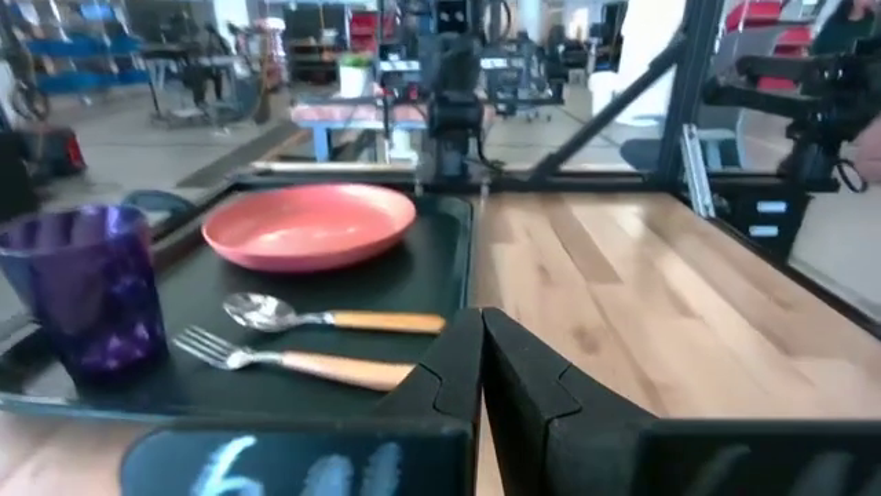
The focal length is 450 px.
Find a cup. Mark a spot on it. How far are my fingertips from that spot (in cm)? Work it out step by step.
Where the fingertips would meet: pixel (485, 330), depth ≈ 11.0 cm
Cup: pixel (80, 287), depth ≈ 30.2 cm
Forward = object depth - fingertip depth = 30.2 - 11.0 = 19.2 cm
Right of the fingertips ≈ -25.9 cm
Down from the fingertips ≈ 0.5 cm
Straight-line distance = sqrt(forward^2 + right^2 + down^2) = sqrt(19.2^2 + (-25.9)^2 + 0.5^2) = 32.2 cm
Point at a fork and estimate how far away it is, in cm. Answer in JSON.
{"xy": [298, 361], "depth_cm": 34.2}
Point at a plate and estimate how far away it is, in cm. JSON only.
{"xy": [310, 225], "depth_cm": 61.5}
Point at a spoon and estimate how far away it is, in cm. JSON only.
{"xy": [331, 320], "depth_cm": 40.3}
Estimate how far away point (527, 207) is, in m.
0.688
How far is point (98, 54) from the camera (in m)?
4.322
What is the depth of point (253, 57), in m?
4.514
